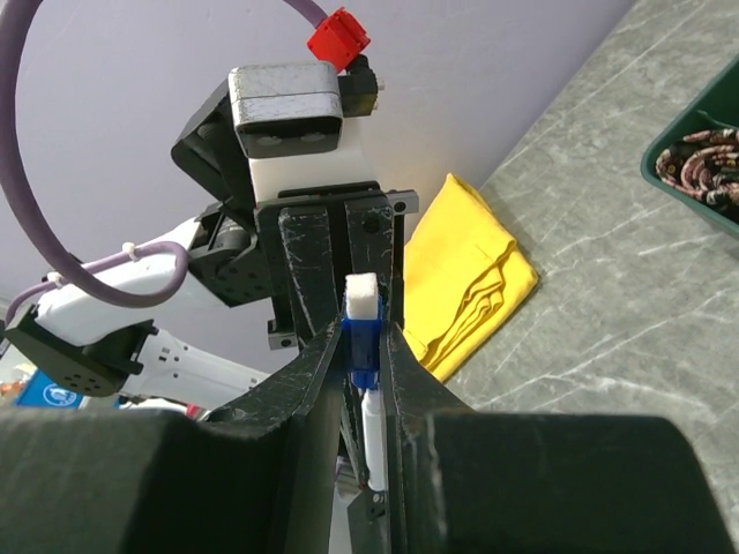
Could you figure out which of the surface at (648,167) and the surface at (243,238) is farther away? -> surface at (648,167)
Guess how far the surface at (479,46) is from the lens. [cm] Leave out the unit. -> 65.9
Which is at a greater distance from the camera, the surface at (318,392) or the surface at (65,206)? -> surface at (65,206)
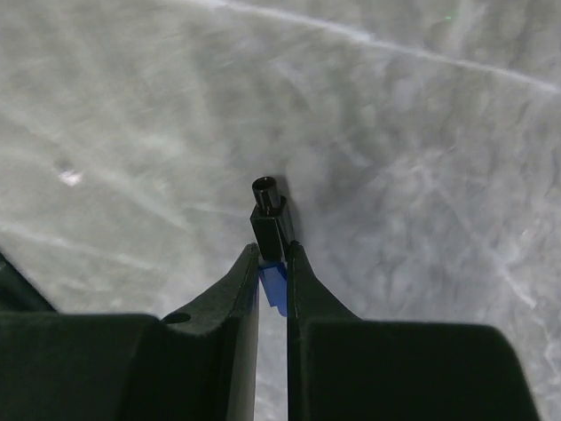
Could you figure out which of the surface at (149,293) and the surface at (61,115) is farther away? -> surface at (149,293)
Guess how far the surface at (139,191) is from the lens. [cm] Leave out the unit. -> 14.6
Which is at a greater distance from the camera, the surface at (244,300) or the surface at (94,266)? -> surface at (94,266)
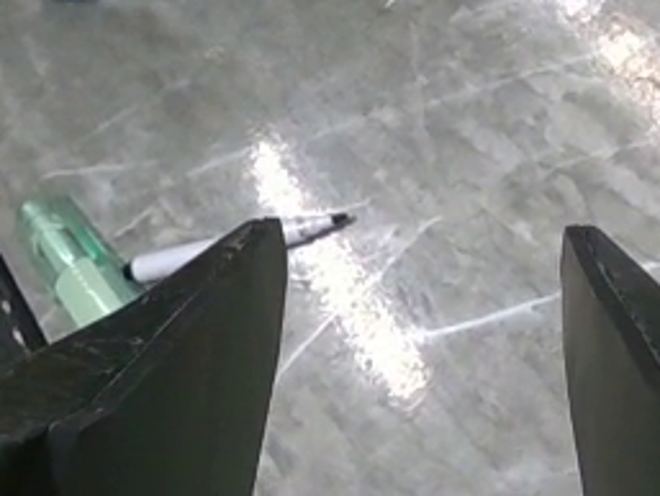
Could you figure out which of the surface at (317,212) and the surface at (648,353) is farther away? -> surface at (317,212)
Guess how far the surface at (633,363) is from the lens. [cm] Leave out the unit. -> 9.1
Which is at a greater distance from the camera, the surface at (258,114) or the surface at (630,289)? -> surface at (258,114)
